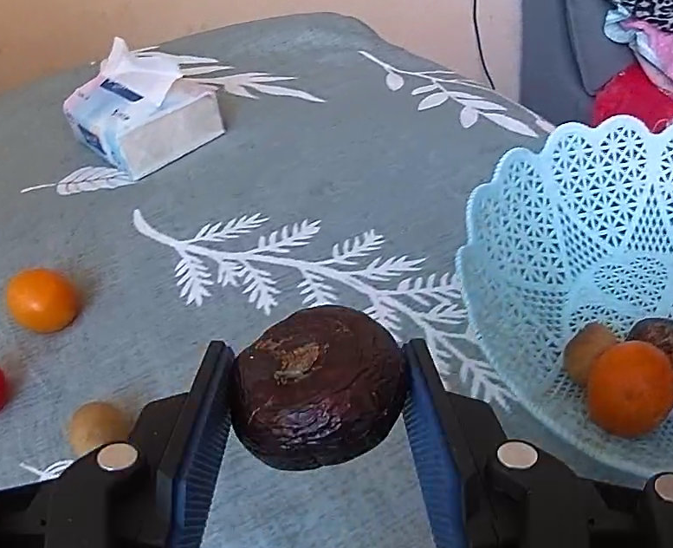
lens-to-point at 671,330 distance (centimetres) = 21.0
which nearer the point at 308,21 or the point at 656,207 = point at 656,207
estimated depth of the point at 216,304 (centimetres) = 29.0
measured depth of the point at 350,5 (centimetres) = 123.2
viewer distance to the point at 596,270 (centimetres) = 27.3
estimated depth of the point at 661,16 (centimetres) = 109.5
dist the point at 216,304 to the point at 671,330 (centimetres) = 23.4
